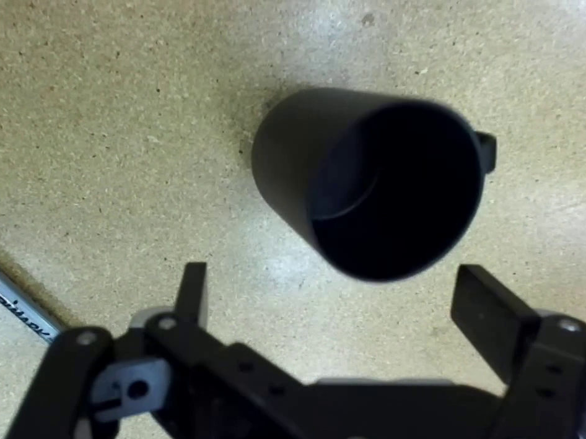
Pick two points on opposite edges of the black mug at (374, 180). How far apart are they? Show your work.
Actual size: about 12.3 cm
Edge pixels: (257, 132), (470, 221)
Size in pixels = sqrt((470 - 257)^2 + (221 - 132)^2) = 231 px
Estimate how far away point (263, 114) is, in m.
0.273
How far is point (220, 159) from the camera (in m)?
0.280
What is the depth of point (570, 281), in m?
0.371
